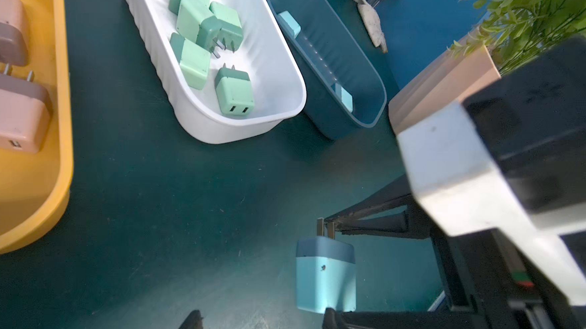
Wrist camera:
Where's the yellow box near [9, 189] relative to the claw, left or right?
Left
how far forward along the tool axis is the yellow box relative to the finger tips
Approximately 79 millimetres
